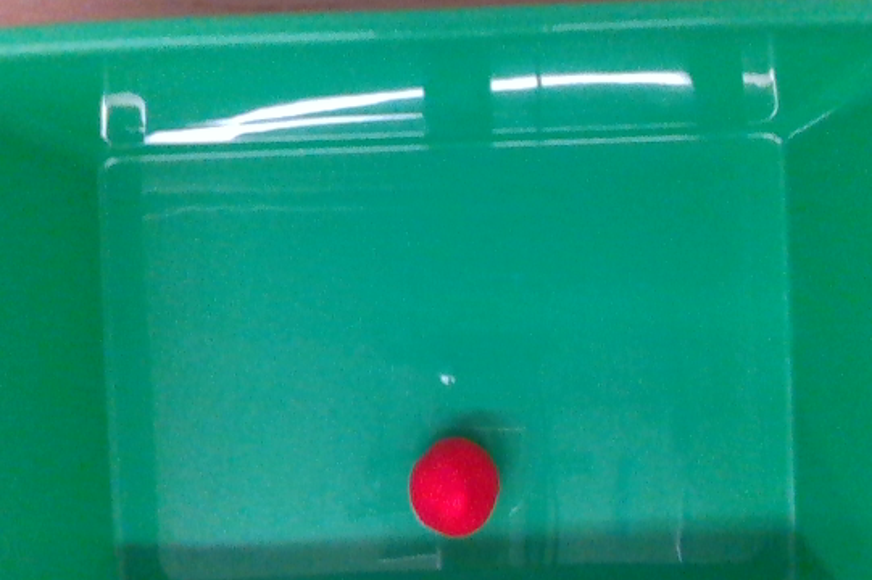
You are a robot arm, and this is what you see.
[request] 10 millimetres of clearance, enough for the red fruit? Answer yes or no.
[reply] No.
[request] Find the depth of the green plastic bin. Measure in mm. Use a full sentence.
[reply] From the lens, the green plastic bin is about 325 millimetres away.
